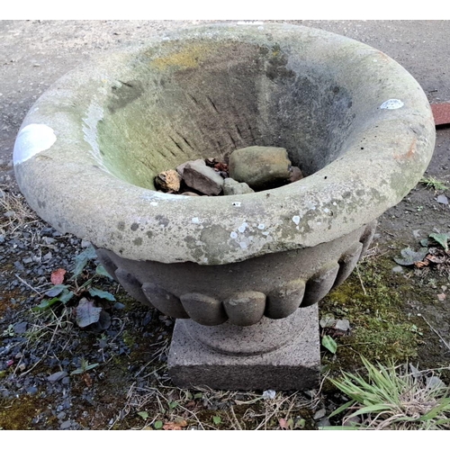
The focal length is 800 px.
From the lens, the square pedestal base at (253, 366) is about 127 centimetres away.
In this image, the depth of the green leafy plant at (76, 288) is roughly 146 centimetres.
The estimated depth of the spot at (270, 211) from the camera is 96 centimetres.
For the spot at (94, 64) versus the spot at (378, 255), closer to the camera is the spot at (94, 64).
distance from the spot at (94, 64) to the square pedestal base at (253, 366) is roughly 53 centimetres
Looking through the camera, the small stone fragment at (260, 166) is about 127 centimetres away.
